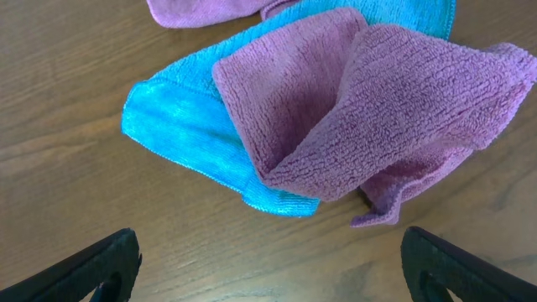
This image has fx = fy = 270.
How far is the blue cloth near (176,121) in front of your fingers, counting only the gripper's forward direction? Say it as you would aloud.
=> one hundred fifty-nine millimetres
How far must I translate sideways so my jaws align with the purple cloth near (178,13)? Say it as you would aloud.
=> eighty-three millimetres left
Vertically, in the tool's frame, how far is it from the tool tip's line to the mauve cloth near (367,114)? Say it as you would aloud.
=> twenty-eight millimetres up
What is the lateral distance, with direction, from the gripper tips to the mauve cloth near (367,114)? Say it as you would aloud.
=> fifty-four millimetres right
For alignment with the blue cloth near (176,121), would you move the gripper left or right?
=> left
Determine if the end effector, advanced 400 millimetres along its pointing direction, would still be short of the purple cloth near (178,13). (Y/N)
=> N
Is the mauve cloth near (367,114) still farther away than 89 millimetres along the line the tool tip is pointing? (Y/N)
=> N
